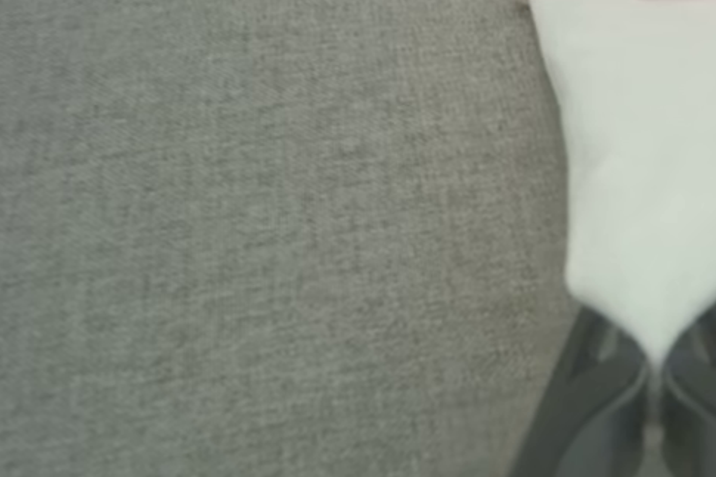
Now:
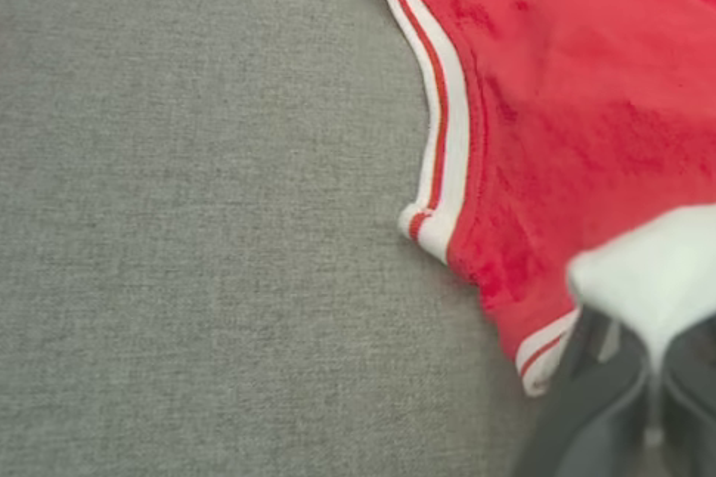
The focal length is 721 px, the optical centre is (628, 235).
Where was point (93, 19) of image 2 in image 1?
out of view
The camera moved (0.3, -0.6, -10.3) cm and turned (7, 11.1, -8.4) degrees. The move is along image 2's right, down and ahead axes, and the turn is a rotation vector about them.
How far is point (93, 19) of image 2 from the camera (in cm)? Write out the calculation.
Match in image 1: out of view, so can't triangulate
Estimated depth ~ 24.8 cm
